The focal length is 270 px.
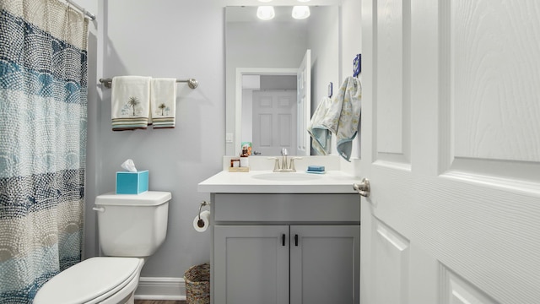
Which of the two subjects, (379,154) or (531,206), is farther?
(379,154)

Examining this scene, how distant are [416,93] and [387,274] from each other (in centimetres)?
52

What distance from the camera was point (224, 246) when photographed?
1.26 meters

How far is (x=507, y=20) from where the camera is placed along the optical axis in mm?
405

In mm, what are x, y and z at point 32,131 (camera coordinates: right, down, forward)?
(-1144, -100, 1302)

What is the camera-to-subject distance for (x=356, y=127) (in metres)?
1.44

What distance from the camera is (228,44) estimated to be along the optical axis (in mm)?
1875

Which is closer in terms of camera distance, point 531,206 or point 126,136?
point 531,206

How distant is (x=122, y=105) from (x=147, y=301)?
1318 millimetres

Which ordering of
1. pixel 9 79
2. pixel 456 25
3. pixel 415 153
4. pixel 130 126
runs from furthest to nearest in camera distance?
1. pixel 130 126
2. pixel 9 79
3. pixel 415 153
4. pixel 456 25

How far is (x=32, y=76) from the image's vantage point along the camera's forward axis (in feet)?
4.30

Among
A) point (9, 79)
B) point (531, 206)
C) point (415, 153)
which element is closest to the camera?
point (531, 206)

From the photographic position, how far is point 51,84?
1424mm

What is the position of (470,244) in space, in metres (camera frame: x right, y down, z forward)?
(0.35, 0.16, 0.47)

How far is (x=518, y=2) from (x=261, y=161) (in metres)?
1.60

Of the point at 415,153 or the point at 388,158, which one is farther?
the point at 388,158

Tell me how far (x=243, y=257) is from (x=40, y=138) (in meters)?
1.16

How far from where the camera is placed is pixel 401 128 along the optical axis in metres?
0.71

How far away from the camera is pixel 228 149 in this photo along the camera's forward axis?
1890mm

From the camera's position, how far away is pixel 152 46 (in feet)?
6.13

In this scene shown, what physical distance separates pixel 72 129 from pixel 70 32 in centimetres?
56

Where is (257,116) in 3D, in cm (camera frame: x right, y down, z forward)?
(-9, -25, 191)

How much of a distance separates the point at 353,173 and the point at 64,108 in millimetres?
1699
